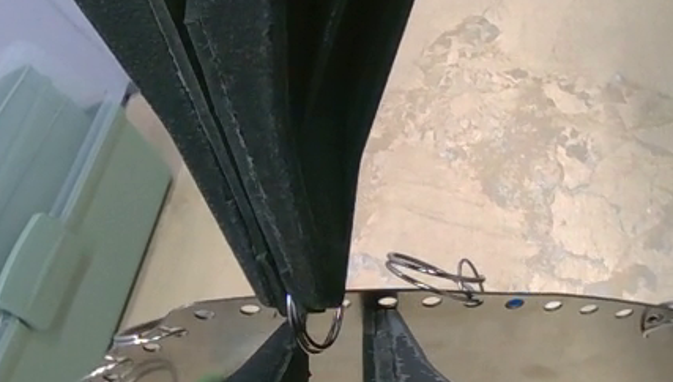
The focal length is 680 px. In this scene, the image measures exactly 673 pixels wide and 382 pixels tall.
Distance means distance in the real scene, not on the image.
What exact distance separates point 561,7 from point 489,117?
0.441ft

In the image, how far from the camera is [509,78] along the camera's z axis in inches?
23.36

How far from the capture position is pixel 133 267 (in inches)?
27.34

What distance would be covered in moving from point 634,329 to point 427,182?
40.6 cm

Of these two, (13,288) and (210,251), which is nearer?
(13,288)

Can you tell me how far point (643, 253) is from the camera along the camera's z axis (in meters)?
0.428

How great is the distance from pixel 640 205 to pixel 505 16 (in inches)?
10.63

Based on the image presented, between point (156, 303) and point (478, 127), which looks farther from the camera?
point (156, 303)

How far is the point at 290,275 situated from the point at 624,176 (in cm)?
41.6

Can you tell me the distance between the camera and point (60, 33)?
930mm

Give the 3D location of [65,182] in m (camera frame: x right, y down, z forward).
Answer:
(-0.253, -0.008, 0.652)

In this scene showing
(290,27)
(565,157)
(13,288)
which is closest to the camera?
(290,27)

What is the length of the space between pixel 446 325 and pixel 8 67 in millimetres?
614

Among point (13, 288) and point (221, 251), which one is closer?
point (13, 288)

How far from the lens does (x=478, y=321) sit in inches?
6.43

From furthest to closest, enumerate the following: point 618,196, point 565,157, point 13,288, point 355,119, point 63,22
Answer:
point 63,22 > point 13,288 > point 565,157 > point 618,196 > point 355,119

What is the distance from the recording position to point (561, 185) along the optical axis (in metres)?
0.495

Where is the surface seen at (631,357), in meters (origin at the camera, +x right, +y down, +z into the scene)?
(0.076, 0.043, 0.168)

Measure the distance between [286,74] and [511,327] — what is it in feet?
0.323

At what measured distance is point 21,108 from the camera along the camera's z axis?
64.2cm

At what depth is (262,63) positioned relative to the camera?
93mm

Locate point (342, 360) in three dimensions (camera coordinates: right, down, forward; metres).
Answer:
(0.002, 0.036, 0.143)

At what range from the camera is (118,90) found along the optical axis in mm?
1003
